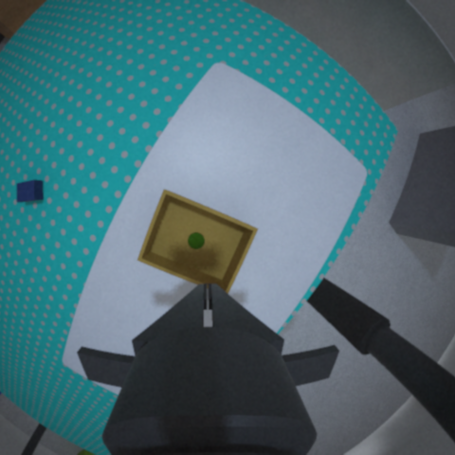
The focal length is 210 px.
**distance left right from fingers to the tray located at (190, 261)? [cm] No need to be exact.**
Left: 2 cm

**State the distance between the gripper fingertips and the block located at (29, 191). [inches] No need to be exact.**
11 in

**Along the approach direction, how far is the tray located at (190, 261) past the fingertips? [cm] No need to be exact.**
9 cm

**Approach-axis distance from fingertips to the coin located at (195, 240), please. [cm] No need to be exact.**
9 cm

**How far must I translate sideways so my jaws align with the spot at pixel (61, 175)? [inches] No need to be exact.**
Left: 8 in

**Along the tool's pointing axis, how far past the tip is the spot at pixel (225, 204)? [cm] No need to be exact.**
10 cm

